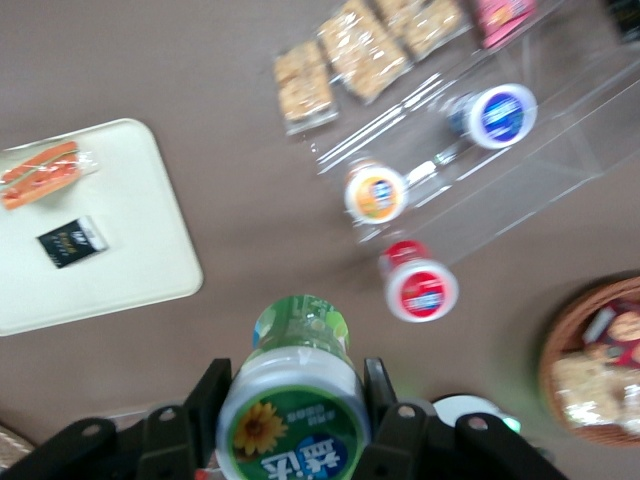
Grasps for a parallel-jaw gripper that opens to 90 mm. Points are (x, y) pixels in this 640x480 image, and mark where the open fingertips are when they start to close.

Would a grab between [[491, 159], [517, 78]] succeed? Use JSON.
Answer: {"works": true}

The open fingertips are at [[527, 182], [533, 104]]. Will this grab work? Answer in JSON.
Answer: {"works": false, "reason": "slips"}

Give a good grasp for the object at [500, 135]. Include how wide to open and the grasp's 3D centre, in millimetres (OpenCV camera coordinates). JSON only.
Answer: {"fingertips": [[485, 157], [492, 76]], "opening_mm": 77, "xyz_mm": [162, -121, 378]}

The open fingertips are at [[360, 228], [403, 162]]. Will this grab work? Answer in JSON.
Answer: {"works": true}

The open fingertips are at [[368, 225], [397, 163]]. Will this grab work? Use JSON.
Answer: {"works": true}

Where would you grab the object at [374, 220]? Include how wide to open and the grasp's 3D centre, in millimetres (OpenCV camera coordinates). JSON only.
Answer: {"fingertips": [[342, 210], [406, 171]], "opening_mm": 76, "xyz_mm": [51, -51, 400]}

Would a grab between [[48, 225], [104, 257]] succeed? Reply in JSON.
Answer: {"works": true}

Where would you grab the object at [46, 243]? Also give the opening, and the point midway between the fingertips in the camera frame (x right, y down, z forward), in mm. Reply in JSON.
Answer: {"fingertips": [[59, 219], [88, 264]], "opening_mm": 76, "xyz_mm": [-369, 2, 564]}

